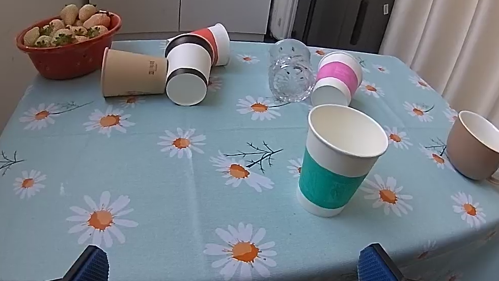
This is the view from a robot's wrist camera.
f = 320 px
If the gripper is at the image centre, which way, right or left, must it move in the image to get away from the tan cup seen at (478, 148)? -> left
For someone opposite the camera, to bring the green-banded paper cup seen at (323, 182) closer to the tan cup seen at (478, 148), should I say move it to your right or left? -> left
